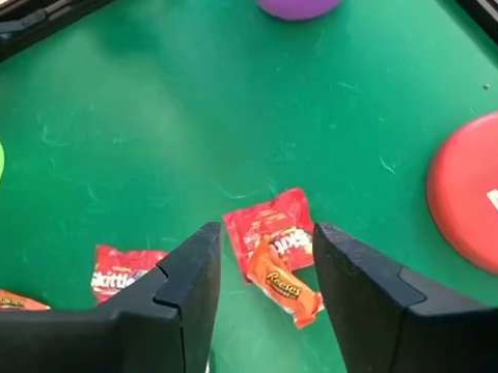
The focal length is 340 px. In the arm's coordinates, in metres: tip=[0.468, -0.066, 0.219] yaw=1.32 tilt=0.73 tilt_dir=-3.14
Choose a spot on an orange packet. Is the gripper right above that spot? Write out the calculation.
Orange packet: pixel (270, 275)
Spot straight below the gripper: (307, 283)
Error right in the picture ≈ -0.032 m
Error up in the picture ≈ 0.007 m
Picture right, in the arm's axes = (cos(yaw), sin(yaw)) = (cos(1.32), sin(1.32)) = (0.248, 0.969)
Picture up, in the arm's axes = (-sin(yaw), cos(yaw)) = (-0.969, 0.248)
Move = error right × picture right + error up × picture up = -0.032 × (0.248, 0.969) + 0.007 × (-0.969, 0.248) = (-0.015, -0.029) m
New position = tip + move = (0.468, -0.066) + (-0.015, -0.029) = (0.453, -0.095) m
Length of the move = √((-0.015)² + (-0.029)²) = 0.033 m
Lined up (within 0.02 m)? 0.033 ≥ 0.02, so no
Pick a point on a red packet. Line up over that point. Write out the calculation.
Red packet: pixel (119, 267)
Spot straight below the gripper: (307, 283)
Error right in the picture ≈ -0.182 m
Error up in the picture ≈ 0.016 m
Picture right, in the arm's axes = (cos(yaw), sin(yaw)) = (cos(1.32), sin(1.32)) = (0.248, 0.969)
Picture up, in the arm's axes = (-sin(yaw), cos(yaw)) = (-0.969, 0.248)
Move = error right × picture right + error up × picture up = -0.182 × (0.248, 0.969) + 0.016 × (-0.969, 0.248) = (-0.061, -0.172) m
New position = tip + move = (0.468, -0.066) + (-0.061, -0.172) = (0.407, -0.238) m
Length of the move = √((-0.061)² + (-0.172)²) = 0.182 m
Lined up before moving (within 0.02 m)? 0.182 ≥ 0.02, so no
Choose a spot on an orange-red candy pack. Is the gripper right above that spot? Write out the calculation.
Orange-red candy pack: pixel (277, 218)
Spot straight below the gripper: (307, 283)
Error right in the picture ≈ -0.025 m
Error up in the picture ≈ 0.061 m
Picture right, in the arm's axes = (cos(yaw), sin(yaw)) = (cos(1.32), sin(1.32)) = (0.248, 0.969)
Picture up, in the arm's axes = (-sin(yaw), cos(yaw)) = (-0.969, 0.248)
Move = error right × picture right + error up × picture up = -0.025 × (0.248, 0.969) + 0.061 × (-0.969, 0.248) = (-0.065, -0.009) m
New position = tip + move = (0.468, -0.066) + (-0.065, -0.009) = (0.403, -0.075) m
Length of the move = √((-0.065)² + (-0.009)²) = 0.066 m
Lined up (within 0.02 m)? 0.066 ≥ 0.02, so no
